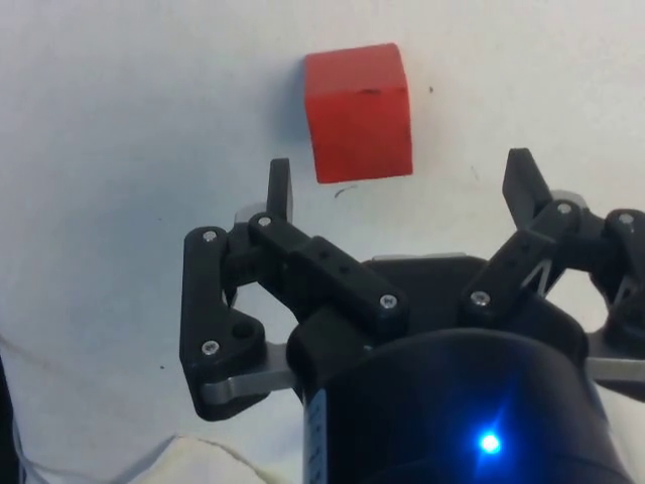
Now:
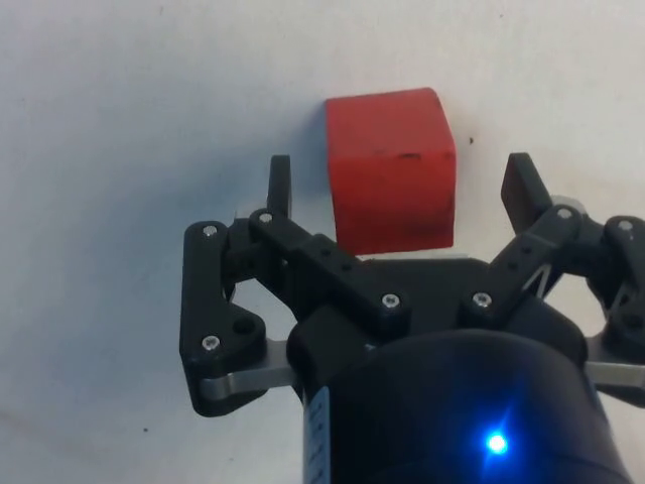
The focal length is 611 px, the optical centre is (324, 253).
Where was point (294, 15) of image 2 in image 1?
out of view
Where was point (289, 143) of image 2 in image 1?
[275, 95]
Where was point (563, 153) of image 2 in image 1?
[511, 100]
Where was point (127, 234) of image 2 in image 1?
[141, 180]
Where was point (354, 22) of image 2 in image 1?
out of view
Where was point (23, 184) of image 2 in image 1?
[53, 135]
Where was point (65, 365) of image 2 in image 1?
[87, 306]
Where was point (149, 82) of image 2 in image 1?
[158, 42]
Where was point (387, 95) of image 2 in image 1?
[357, 49]
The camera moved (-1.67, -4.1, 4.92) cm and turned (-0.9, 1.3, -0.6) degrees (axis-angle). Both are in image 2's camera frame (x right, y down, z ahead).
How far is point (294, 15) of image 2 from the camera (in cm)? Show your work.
Match in image 1: out of view, so can't triangulate
Depth ≈ 24.9 cm
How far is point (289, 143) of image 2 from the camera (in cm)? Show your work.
Match in image 1: (275, 95)
Lens distortion: small
Corrected for the turn = (275, 95) rotated by (0.9, -1.3, 0.6) degrees = (263, 84)
Parallax in y = 84 - 143 = -59 px
Pixels from centre = 84 - 253 = -169 px
Depth = (focal length * move down - pixels from centre * move ahead) / parallax = (611 * (-4.1) - (-169) * 4.92) / (-59) = (-2505.1 - (-831.48)) / (-59) = -1673.62 / (-59) = 28.4 cm
